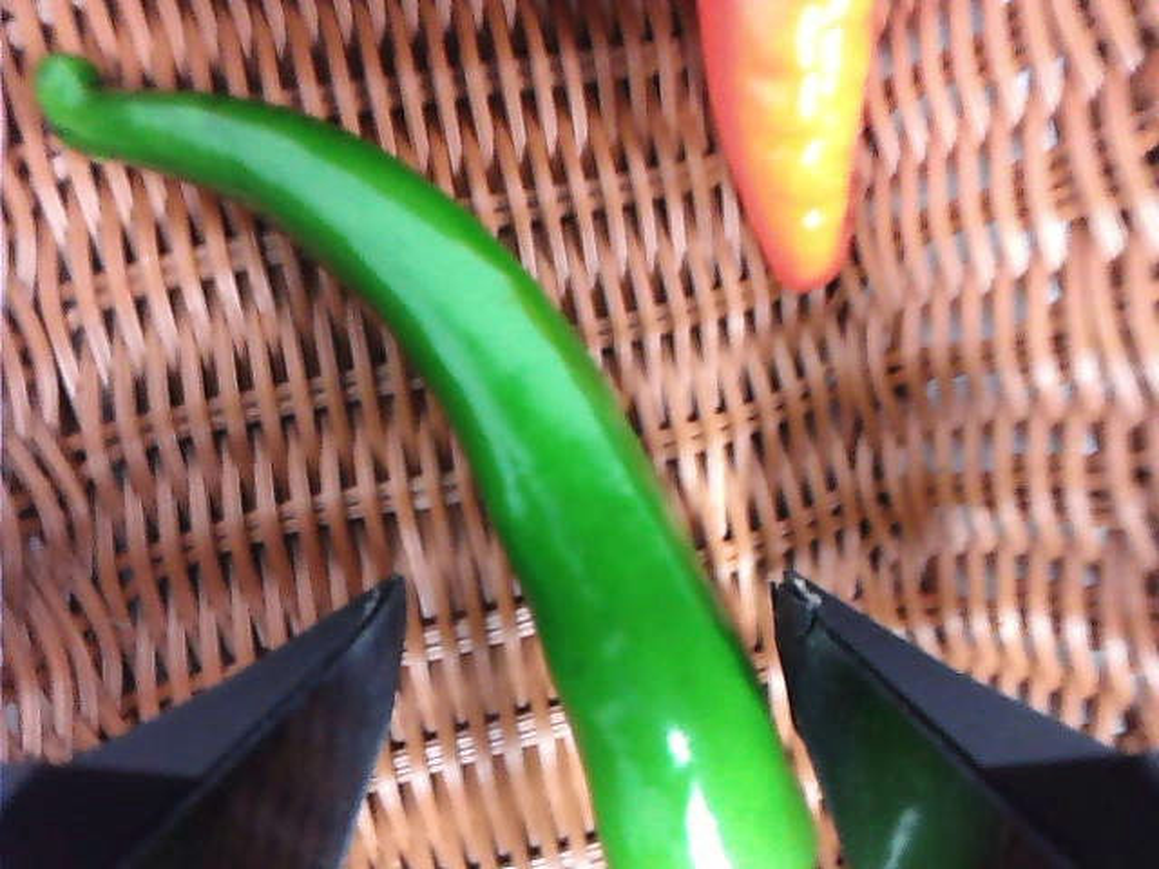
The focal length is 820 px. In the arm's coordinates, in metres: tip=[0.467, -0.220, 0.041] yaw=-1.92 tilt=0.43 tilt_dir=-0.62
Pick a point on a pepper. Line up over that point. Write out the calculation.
Pepper: pixel (545, 471)
Going straight down, the gripper lands at: (592, 601)
Gap right in the picture ≈ -0.009 m
Gap up in the picture ≈ 0.021 m
Picture right, in the arm's axes = (cos(yaw), sin(yaw)) = (cos(-1.92), sin(-1.92)) = (-0.342, -0.940)
Picture up, in the arm's axes = (-sin(yaw), cos(yaw)) = (0.940, -0.342)
Move = gap right · picture right + gap up · picture up = -0.009 · (-0.342, -0.940) + 0.021 · (0.940, -0.342) = (0.023, 0.001) m
Target = tip + move = (0.467, -0.220) + (0.023, 0.001) = (0.490, -0.219) m
Length of the move = √(0.023² + 0.001²) = 0.023 m
Lined up already (within 0.02 m)? 0.023 ≥ 0.02, so no
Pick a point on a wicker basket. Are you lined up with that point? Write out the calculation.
Wicker basket: pixel (1015, 455)
Going straight down, the gripper lands at: (592, 601)
Gap right in the picture ≈ 0.066 m
Gap up in the picture ≈ 0.024 m
Picture right, in the arm's axes = (cos(yaw), sin(yaw)) = (cos(-1.92), sin(-1.92)) = (-0.342, -0.940)
Picture up, in the arm's axes = (-sin(yaw), cos(yaw)) = (0.940, -0.342)
Move = gap right · picture right + gap up · picture up = 0.066 · (-0.342, -0.940) + 0.024 · (0.940, -0.342) = (0.000, -0.070) m
Target = tip + move = (0.467, -0.220) + (0.000, -0.070) = (0.467, -0.290) m
Length of the move = √(0.000² + (-0.070)²) = 0.070 m
Lined up (within 0.02 m)? 0.070 ≥ 0.02, so no
